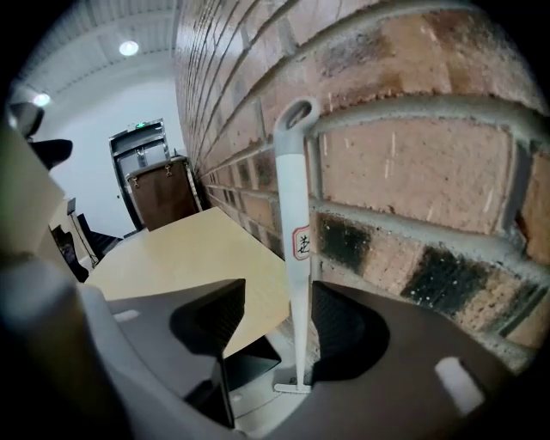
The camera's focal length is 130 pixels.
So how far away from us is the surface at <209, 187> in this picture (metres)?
0.664 m
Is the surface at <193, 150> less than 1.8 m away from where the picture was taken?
Yep
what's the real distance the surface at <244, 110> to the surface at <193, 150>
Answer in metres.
0.992 m
